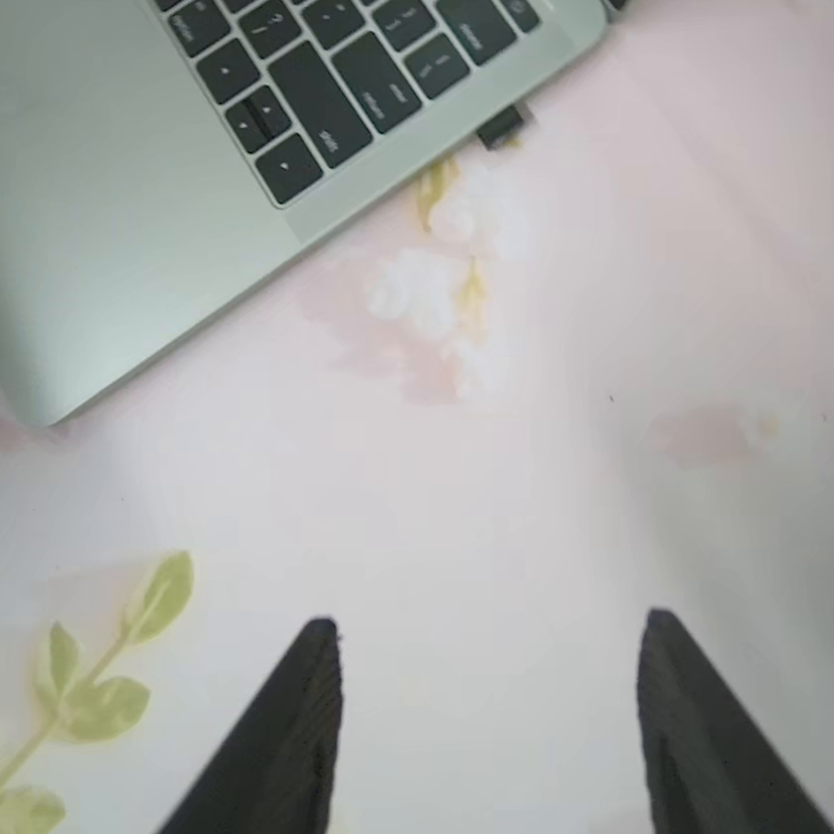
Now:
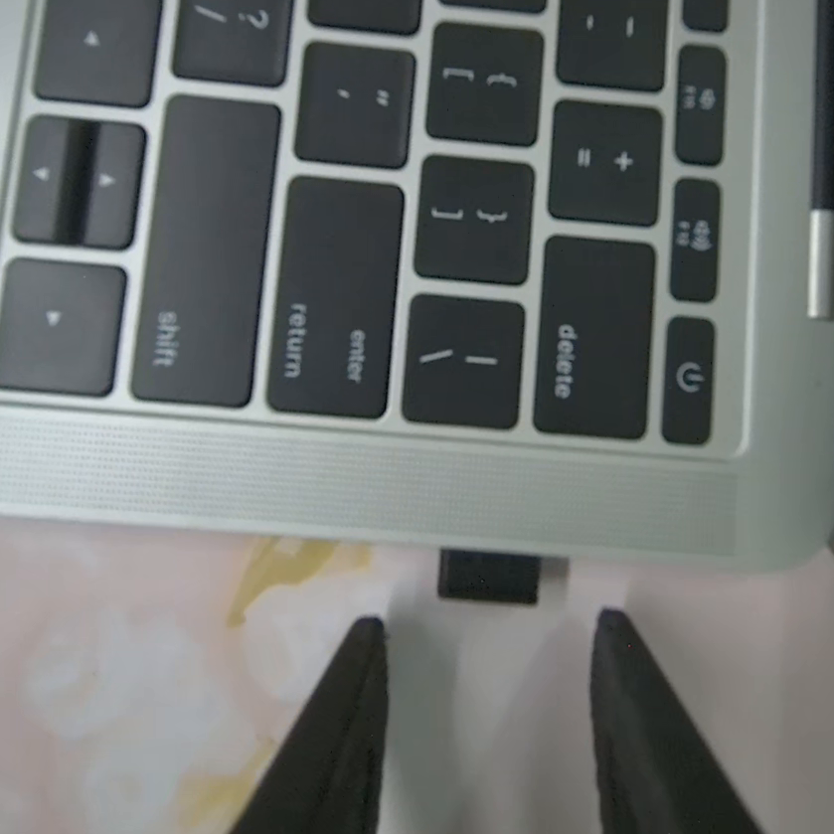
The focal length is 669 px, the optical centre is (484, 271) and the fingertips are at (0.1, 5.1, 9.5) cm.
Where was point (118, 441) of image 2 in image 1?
[337, 186]
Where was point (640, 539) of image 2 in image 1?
[541, 70]
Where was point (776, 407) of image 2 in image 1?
out of view
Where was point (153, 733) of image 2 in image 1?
[427, 289]
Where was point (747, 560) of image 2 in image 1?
[583, 46]
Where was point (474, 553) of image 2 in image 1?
[486, 124]
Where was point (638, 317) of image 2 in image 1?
[485, 2]
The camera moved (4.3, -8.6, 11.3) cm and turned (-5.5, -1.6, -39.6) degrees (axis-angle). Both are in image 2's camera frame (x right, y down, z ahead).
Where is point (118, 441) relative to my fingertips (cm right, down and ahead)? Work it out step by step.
Match in image 1: (337, 186)
Lens distortion: small
Without the rotation = (337, 186) rotated by (5.5, 1.6, 39.6) degrees = (463, 55)
Parallax in y = 55 - 441 = -386 px
Pixels from centre = 55 - 271 = -216 px
Depth = (focal length * move down - pixels from centre * move ahead) / parallax = (669 * (-8.6) - (-216) * 11.3) / (-386) = (-5753.4 - (-2440.8)) / (-386) = -3312.6 / (-386) = 8.6 cm
Right of the camera ≈ -4.7 cm
Down from the camera ≈ 2.0 cm
From the fingertips = (right, down, depth) - fingertips = (-4.7, 2.0, 8.6) - (0.1, 5.1, 9.5) = (-4.8, -3.1, -0.9) cm
Between the fingers? no
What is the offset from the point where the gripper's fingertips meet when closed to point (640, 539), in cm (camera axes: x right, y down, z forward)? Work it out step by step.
Match in image 1: (541, 70)
Lens distortion: small, but non-square pixels can throw off triangulation
Depth ≈ 9.4 cm
Right of the camera ≈ 2.2 cm
Down from the camera ≈ 3.5 cm
From the fingertips = (right, down, depth) - fingertips = (2.2, 3.5, 9.4) - (0.1, 5.1, 9.5) = (2.1, -1.6, -0.1) cm
Between the fingers? maybe
